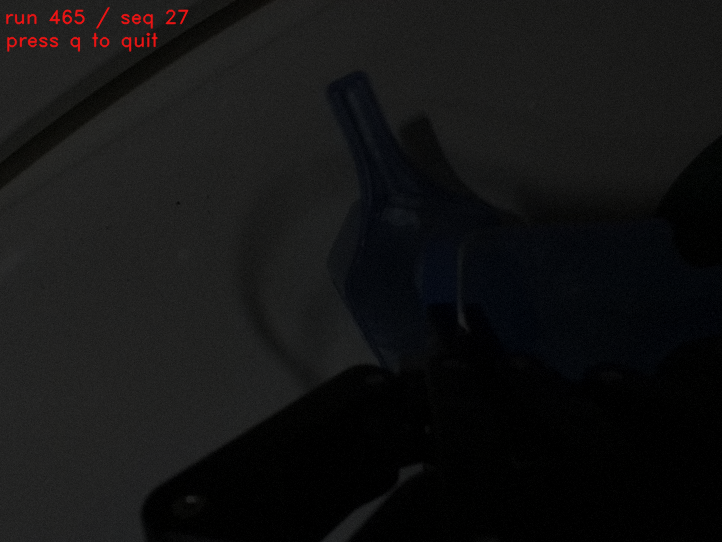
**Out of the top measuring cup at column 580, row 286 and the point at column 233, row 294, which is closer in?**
The top measuring cup at column 580, row 286.

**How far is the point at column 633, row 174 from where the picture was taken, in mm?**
304 mm.

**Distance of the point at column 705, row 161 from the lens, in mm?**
313 mm.

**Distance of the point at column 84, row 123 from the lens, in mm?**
246 mm.

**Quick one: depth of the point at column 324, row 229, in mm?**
262 mm.

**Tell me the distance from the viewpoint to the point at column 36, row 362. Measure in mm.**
238 mm.

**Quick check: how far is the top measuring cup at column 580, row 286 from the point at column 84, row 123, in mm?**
218 mm.

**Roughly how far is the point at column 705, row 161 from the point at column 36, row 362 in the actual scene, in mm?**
358 mm.

